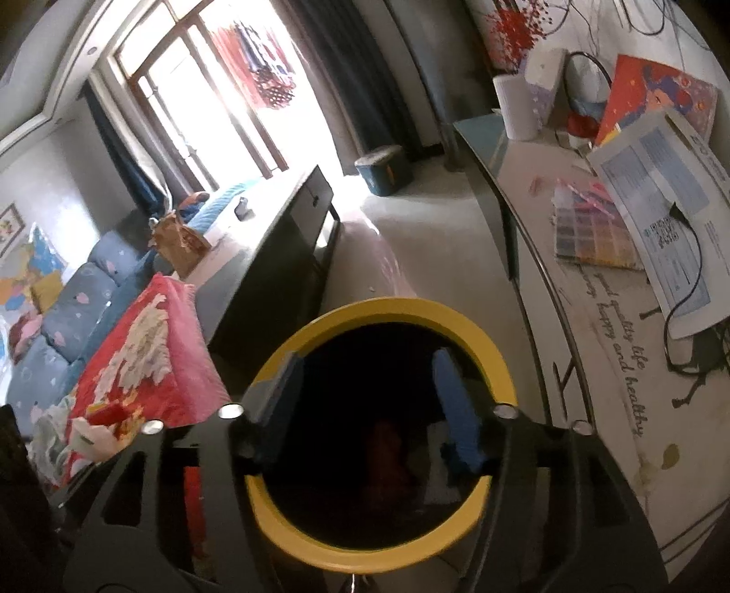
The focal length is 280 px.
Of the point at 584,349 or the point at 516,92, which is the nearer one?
the point at 584,349

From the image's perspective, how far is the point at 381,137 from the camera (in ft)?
5.55

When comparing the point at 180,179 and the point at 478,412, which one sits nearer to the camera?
the point at 478,412

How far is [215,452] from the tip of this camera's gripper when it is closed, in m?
0.09

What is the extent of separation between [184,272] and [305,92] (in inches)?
88.62

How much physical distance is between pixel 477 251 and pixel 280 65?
250.1 cm

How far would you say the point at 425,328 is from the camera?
0.902 ft

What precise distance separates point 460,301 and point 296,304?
57.9cm

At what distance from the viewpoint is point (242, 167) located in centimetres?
233.8

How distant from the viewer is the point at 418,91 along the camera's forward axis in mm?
1486

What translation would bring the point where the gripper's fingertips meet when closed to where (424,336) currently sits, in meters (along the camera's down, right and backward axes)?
(0.010, 0.060, -0.153)

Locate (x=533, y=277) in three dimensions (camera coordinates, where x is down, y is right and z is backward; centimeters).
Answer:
(-2.4, 30.4, -44.5)

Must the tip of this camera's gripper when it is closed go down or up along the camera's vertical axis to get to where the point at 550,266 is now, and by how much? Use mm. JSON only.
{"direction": "up", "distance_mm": 70}

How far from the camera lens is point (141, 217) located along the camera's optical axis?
2.38 metres

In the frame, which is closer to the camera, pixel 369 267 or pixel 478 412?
pixel 478 412

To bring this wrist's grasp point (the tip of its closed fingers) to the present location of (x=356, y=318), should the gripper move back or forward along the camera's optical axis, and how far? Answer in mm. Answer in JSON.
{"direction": "forward", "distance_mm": 180}

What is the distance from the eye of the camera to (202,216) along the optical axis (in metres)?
1.64

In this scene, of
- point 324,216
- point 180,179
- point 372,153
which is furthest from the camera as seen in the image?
point 180,179

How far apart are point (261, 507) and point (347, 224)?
1.58 meters

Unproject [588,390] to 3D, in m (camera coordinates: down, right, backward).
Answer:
(0.102, 0.227, -0.205)

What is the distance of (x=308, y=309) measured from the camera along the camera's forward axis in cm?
109.8

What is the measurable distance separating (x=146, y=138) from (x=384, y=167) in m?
2.43

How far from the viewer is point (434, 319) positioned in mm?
263

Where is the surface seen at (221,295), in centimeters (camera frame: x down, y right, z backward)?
(1.4, -40.0, -71.5)

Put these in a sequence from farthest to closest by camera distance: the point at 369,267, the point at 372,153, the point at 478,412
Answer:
1. the point at 372,153
2. the point at 369,267
3. the point at 478,412

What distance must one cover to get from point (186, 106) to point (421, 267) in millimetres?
2621

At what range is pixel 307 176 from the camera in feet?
4.24
